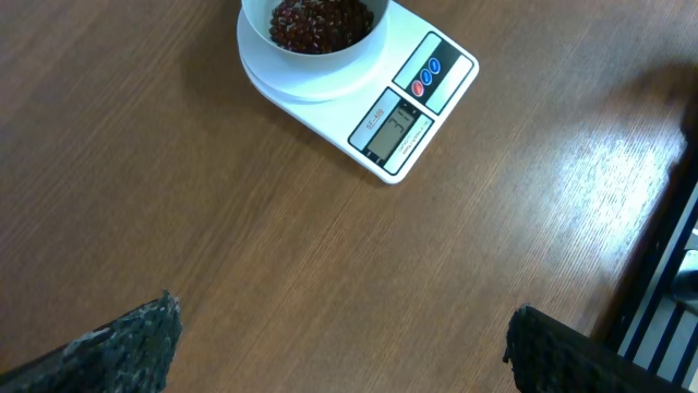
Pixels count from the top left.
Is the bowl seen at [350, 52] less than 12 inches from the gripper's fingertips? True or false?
True.
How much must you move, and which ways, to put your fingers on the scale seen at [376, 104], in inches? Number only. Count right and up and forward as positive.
1, 0, 10
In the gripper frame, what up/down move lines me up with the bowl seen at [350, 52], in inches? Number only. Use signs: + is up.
2
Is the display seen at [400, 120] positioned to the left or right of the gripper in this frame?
right
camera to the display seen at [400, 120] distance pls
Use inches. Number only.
13
